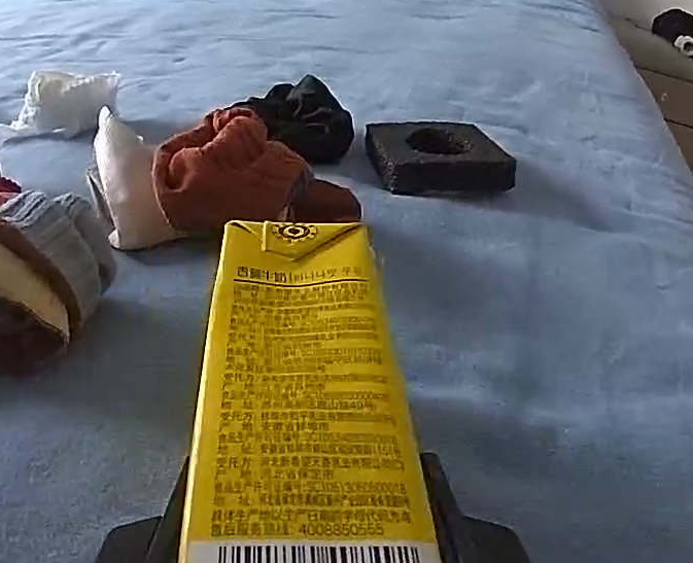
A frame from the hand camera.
How far is the point at (210,514) from me, looking through this camera? ~0.086 meters
What's the camera depth reading for the point at (555,199)? ~0.335 meters
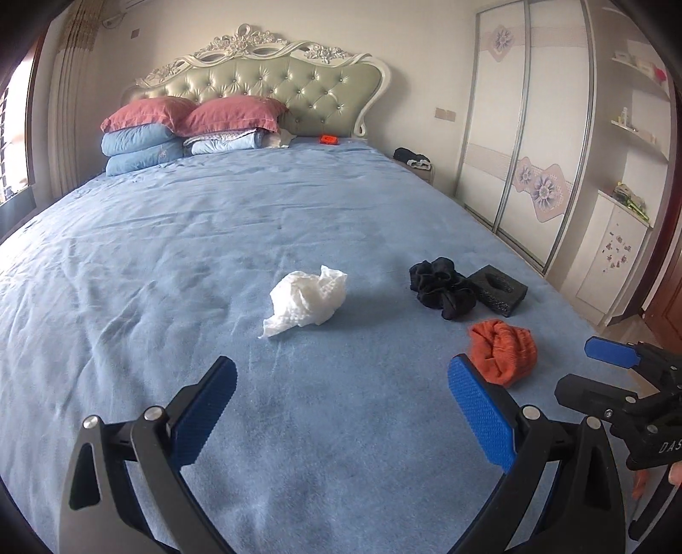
How far is the point at (457,278) from me, looking through this camera? ~0.266 meters
What's the camera depth reading for the point at (131,328)? ~0.197 meters
